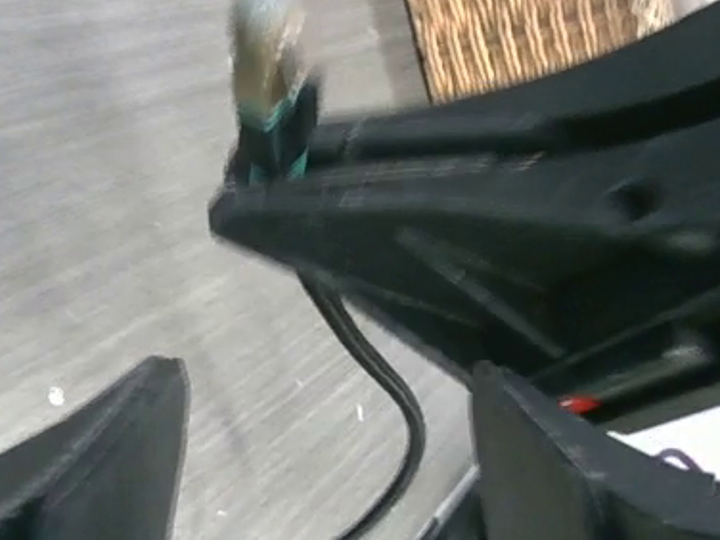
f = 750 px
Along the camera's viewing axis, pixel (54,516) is 7.9 cm out.
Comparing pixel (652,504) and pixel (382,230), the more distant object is pixel (382,230).
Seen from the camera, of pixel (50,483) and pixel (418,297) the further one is pixel (418,297).
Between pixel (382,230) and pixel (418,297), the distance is 2.4 cm.
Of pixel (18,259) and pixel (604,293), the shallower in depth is pixel (604,293).
